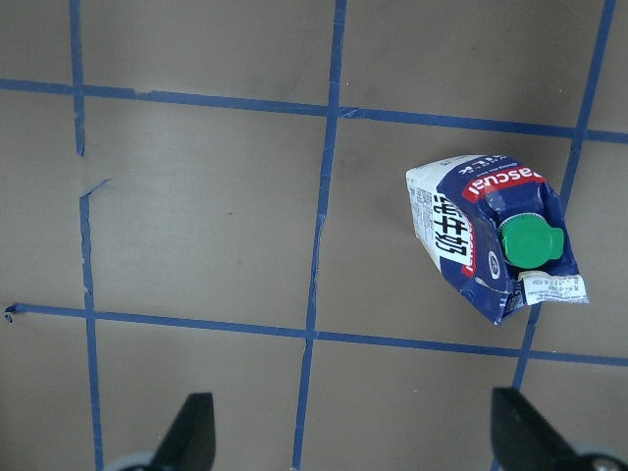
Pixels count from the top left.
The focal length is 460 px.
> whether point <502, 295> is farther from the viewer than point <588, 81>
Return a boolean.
False
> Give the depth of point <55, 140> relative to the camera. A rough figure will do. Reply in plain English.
It's 45 centimeters away.
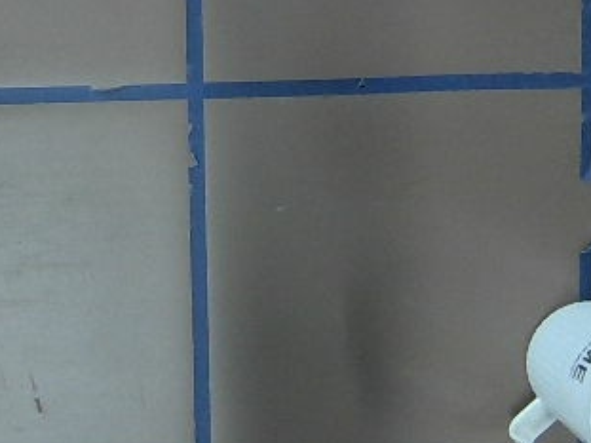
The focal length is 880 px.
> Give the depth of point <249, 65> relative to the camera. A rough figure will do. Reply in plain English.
It's 53 centimeters away.
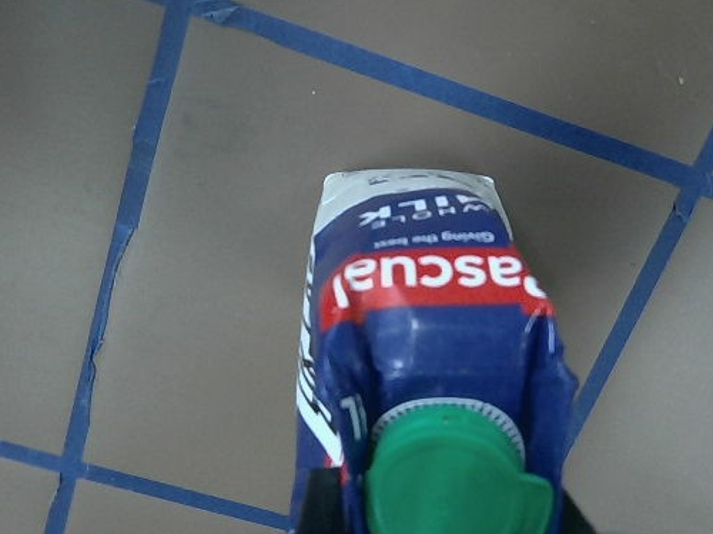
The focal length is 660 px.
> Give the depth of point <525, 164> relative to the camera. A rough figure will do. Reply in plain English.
It's 29 centimeters away.
